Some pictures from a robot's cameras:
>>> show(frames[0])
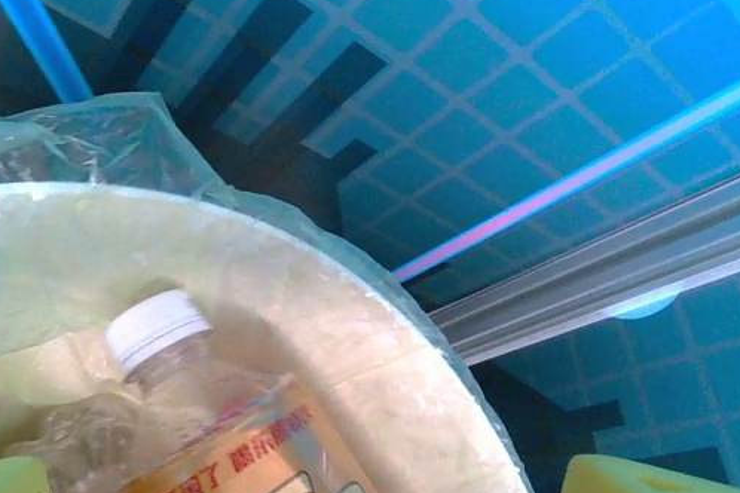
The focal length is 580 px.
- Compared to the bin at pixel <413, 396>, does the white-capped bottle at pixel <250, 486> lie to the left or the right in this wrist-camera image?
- Left
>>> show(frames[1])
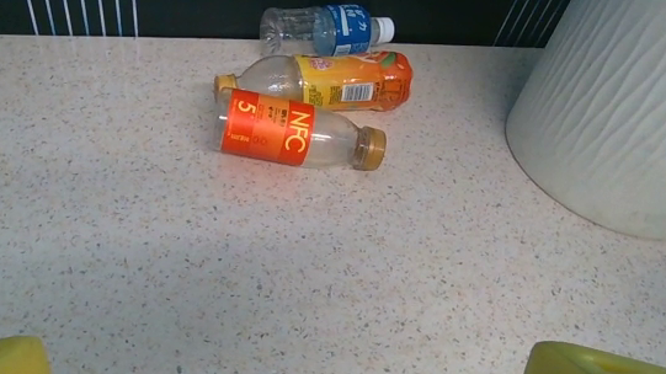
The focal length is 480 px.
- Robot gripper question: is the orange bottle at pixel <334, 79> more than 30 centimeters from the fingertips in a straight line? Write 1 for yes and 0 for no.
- 1
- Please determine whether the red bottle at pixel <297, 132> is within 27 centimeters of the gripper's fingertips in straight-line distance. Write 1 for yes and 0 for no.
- 0
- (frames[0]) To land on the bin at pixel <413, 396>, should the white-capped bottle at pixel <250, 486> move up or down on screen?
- Up
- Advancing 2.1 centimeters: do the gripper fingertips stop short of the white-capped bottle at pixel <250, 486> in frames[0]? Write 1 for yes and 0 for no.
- 1
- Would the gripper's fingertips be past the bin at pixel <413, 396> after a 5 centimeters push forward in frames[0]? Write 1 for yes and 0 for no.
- 0
